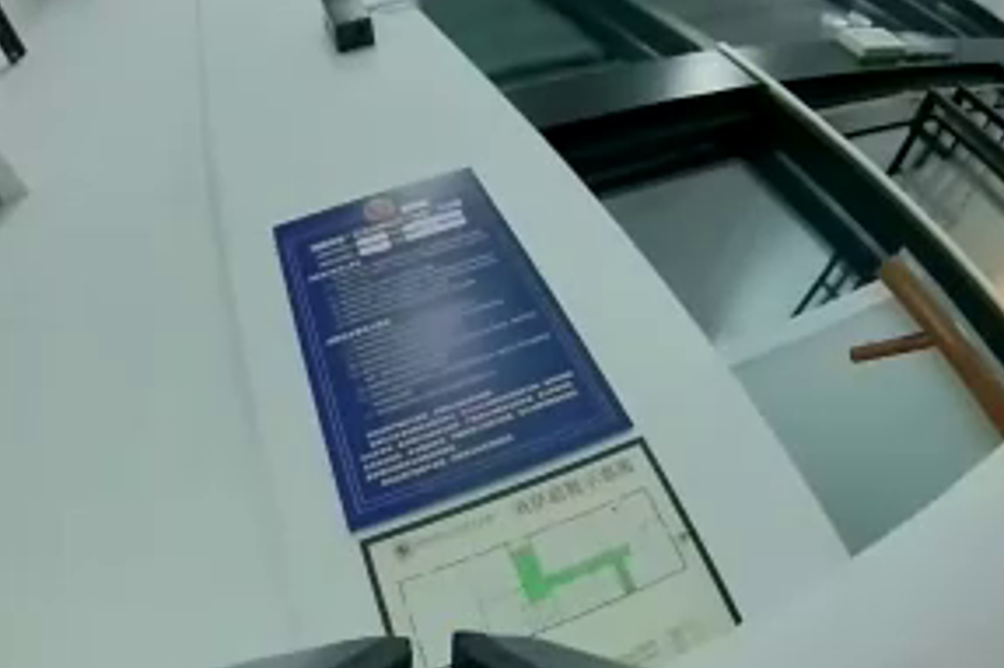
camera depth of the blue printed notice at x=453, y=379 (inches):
22.4
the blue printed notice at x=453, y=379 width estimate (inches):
11.5
